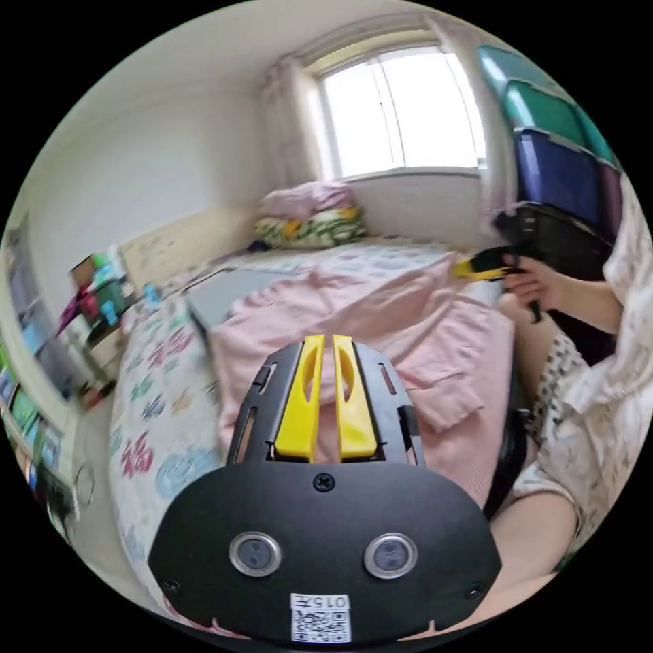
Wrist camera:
Judging by eye, point 273,241 is 204.0 centimetres from the camera.
From where the picture was taken, point 439,415 is about 28.4 centimetres away.
The z-distance from the camera to point 289,213 is 174.0 centimetres.
Point 359,183 has a depth from the camera of 166.6 centimetres.
For point 330,473 versus point 491,355, closer to the camera is point 330,473.
The segment joining point 359,183 and point 330,473 has a length of 233.8 centimetres.
